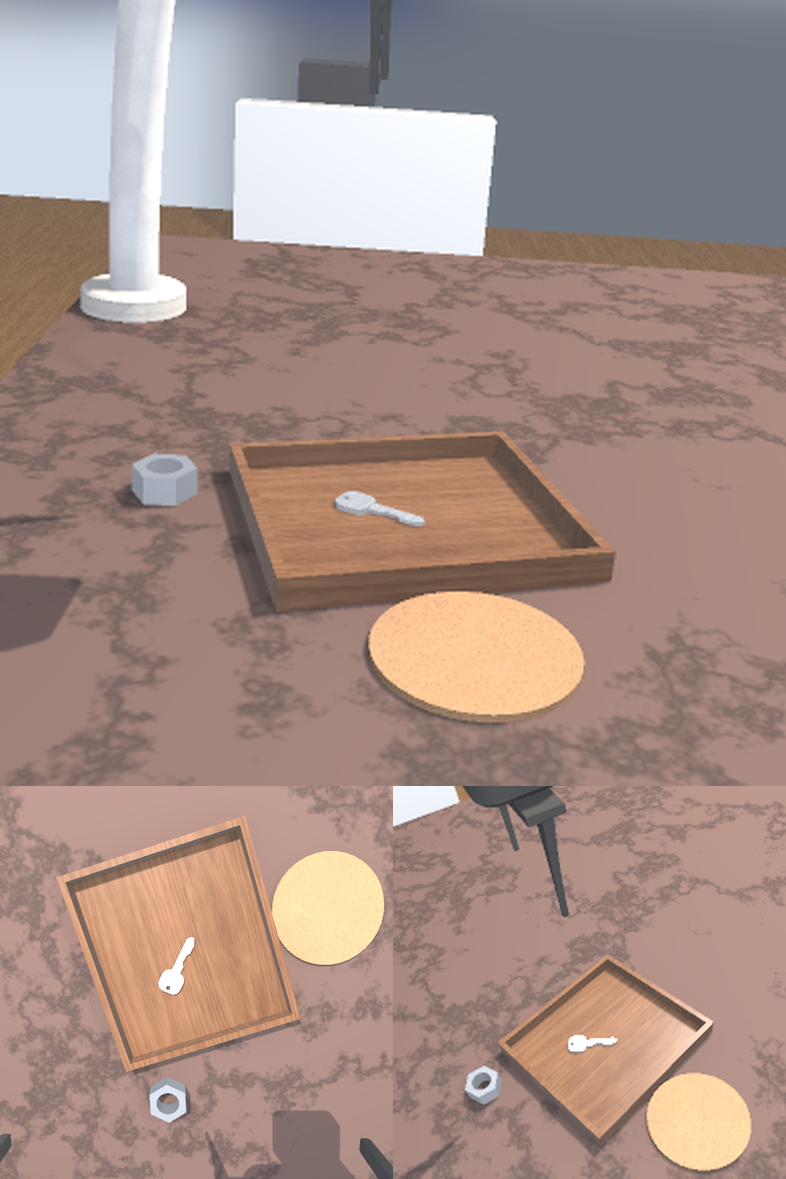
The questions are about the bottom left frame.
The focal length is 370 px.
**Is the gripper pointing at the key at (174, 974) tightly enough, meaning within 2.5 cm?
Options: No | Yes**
Yes

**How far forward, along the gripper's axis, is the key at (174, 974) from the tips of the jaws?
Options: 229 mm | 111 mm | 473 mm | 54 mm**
229 mm

